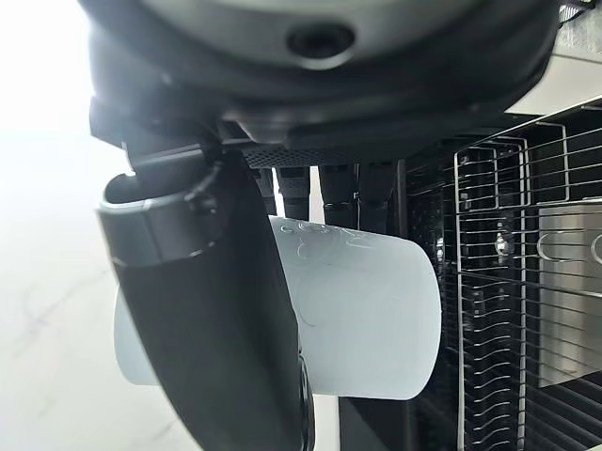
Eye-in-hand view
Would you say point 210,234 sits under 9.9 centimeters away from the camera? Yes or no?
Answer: yes
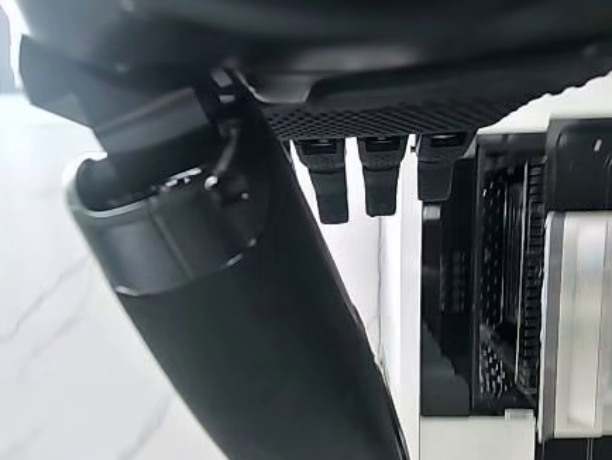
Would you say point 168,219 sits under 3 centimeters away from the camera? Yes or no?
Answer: no
